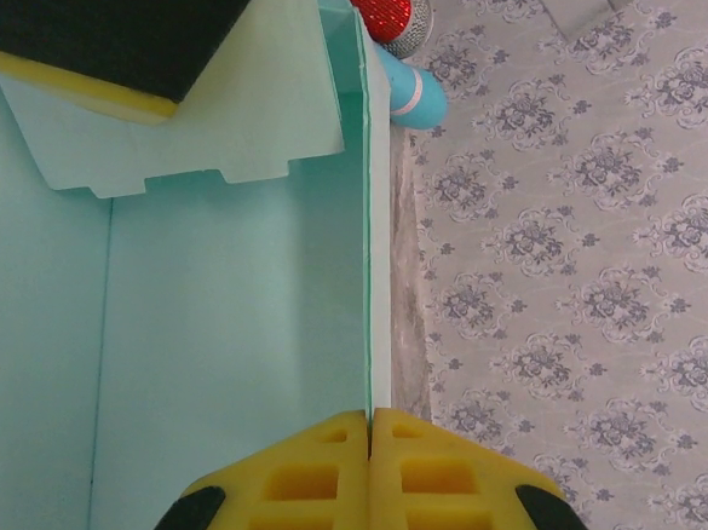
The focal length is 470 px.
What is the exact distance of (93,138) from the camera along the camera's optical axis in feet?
0.386

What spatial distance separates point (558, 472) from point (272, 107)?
0.456 metres

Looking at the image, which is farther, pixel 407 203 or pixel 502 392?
pixel 502 392

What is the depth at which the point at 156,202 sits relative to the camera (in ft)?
0.480

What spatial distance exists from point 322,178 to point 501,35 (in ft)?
1.210

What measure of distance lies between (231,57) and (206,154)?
2.4cm

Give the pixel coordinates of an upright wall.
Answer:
[379,268]

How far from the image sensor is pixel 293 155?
0.371 ft

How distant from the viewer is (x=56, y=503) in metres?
0.136

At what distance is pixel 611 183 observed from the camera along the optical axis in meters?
0.397

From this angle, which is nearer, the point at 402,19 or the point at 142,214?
the point at 142,214

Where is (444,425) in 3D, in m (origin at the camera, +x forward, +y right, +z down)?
(0.484, 0.093, 0.164)

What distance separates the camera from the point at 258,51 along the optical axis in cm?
10.1

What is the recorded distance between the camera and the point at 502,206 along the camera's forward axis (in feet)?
1.441

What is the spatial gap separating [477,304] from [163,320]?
362 millimetres

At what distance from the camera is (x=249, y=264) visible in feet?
0.457

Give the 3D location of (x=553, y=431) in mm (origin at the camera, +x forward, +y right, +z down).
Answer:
(438, 187, 156)

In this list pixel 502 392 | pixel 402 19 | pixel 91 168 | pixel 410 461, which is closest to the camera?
pixel 410 461
